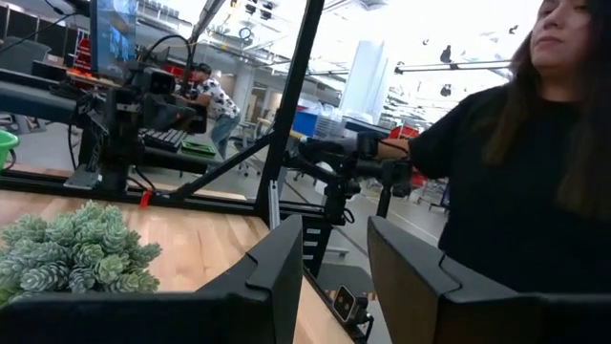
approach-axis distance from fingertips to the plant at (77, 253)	13 centimetres
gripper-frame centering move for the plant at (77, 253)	Left 22 centimetres and down 10 centimetres
